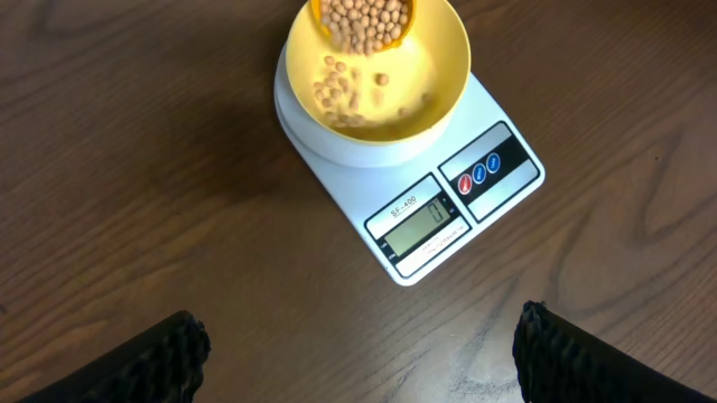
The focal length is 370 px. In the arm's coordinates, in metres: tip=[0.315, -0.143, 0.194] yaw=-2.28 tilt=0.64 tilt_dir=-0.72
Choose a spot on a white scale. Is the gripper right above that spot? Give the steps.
White scale: at (419, 205)
Going straight down, the gripper lands at: (357, 289)
Offset right in the image ≈ 0.048 m
Offset up in the image ≈ 0.066 m
Image right, in the arm's axes = (cos(yaw), sin(yaw)) = (cos(-2.28), sin(-2.28)) = (-0.651, -0.759)
Image up, in the arm's axes = (-sin(yaw), cos(yaw)) = (0.759, -0.651)
Move = offset right · image right + offset up · image up = 0.048 · (-0.651, -0.759) + 0.066 · (0.759, -0.651) = (0.019, -0.079) m
Goal = tip + move = (0.315, -0.143) + (0.019, -0.079) = (0.334, -0.222) m
Distance to move = √(0.019² + (-0.079)²) = 0.081 m
Lined up (within 0.02 m)? 0.081 ≥ 0.02, so no
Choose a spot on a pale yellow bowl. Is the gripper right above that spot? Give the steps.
Pale yellow bowl: at (427, 66)
Going straight down, the gripper lands at: (357, 289)
Offset right in the image ≈ 0.051 m
Offset up in the image ≈ 0.169 m
Image right, in the arm's axes = (cos(yaw), sin(yaw)) = (cos(-2.28), sin(-2.28)) = (-0.651, -0.759)
Image up, in the arm's axes = (-sin(yaw), cos(yaw)) = (0.759, -0.651)
Move = offset right · image right + offset up · image up = 0.051 · (-0.651, -0.759) + 0.169 · (0.759, -0.651) = (0.095, -0.149) m
Goal = tip + move = (0.315, -0.143) + (0.095, -0.149) = (0.410, -0.292) m
Distance to move = √(0.095² + (-0.149)²) = 0.177 m
Lined up (within 0.02 m)? 0.177 ≥ 0.02, so no
